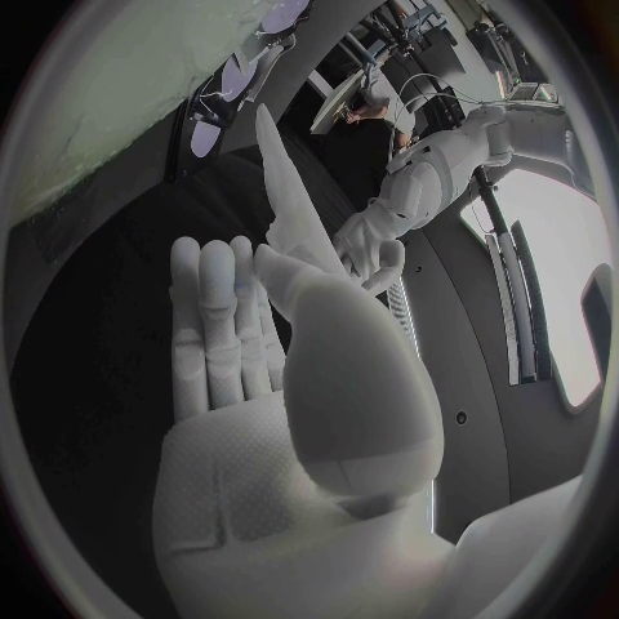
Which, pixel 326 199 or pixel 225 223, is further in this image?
pixel 326 199

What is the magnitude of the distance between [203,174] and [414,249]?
2.272 m

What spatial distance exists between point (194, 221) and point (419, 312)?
192.3 cm

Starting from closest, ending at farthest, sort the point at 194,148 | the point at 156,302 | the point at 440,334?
the point at 194,148 < the point at 156,302 < the point at 440,334

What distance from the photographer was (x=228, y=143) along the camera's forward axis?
307mm

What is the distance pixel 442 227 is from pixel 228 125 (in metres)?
2.289

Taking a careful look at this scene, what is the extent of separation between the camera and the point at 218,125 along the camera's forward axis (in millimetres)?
220

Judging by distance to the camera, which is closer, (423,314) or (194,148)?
(194,148)

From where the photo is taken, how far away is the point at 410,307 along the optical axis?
5.566 feet

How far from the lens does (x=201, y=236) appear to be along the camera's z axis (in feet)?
1.813

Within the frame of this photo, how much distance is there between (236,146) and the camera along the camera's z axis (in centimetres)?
34.3

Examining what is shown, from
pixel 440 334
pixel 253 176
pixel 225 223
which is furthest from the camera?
pixel 440 334

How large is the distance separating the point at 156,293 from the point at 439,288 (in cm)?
207.9

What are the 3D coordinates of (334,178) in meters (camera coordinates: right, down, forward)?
(0.362, -1.265, 1.858)

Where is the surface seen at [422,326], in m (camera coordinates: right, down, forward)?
(1.164, 0.139, 1.486)

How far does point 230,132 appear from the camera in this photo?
28.0 centimetres

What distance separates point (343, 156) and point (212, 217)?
1.749 meters

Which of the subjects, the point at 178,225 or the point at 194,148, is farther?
the point at 178,225

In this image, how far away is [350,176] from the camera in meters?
1.795

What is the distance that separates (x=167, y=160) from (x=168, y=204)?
43.1 centimetres

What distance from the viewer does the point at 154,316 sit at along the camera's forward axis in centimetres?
37.4

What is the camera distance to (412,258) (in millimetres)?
1906

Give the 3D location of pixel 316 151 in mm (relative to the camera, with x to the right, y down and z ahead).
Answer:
(142, -1503, 1742)
